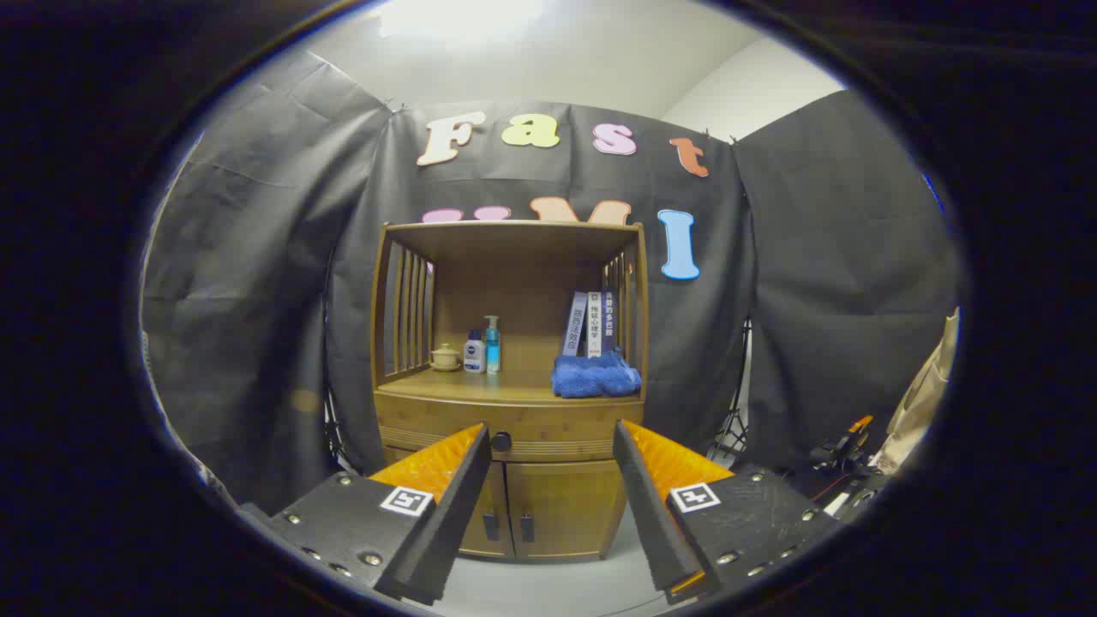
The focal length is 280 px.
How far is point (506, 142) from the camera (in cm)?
90.5
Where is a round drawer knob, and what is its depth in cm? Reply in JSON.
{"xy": [500, 440], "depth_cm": 45.2}
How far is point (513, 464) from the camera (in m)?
0.490
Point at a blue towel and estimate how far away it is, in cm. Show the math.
Location: (600, 375)
Opposite edges: (552, 376), (638, 372)
Size in pixels = sqrt((638 - 552)^2 + (376 - 372)^2) = 86 px
True size: about 17.1 cm
Depth = focal length * true size / size in pixels = 280 * 17.1 / 86 = 55.7 cm
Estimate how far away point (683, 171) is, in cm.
100.1
